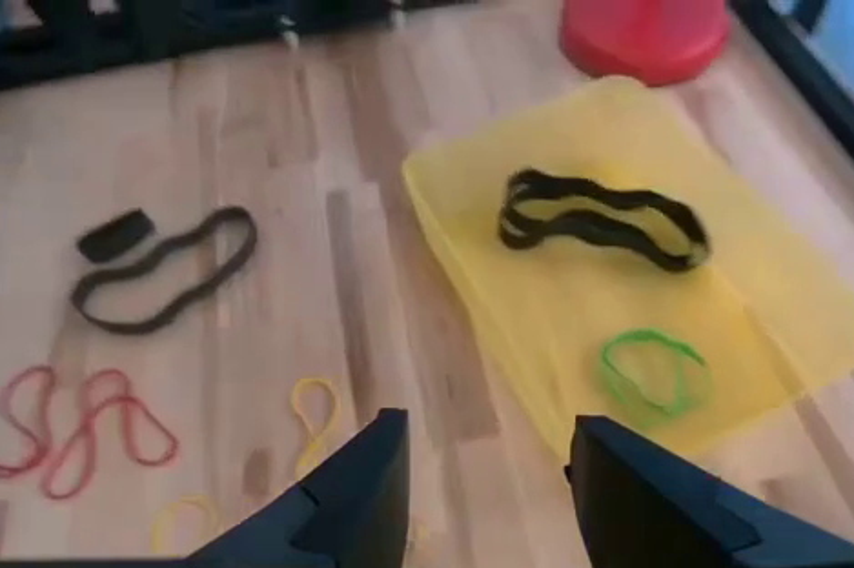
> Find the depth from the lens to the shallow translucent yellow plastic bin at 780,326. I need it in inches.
14.9
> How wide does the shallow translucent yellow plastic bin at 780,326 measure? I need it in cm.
20.6
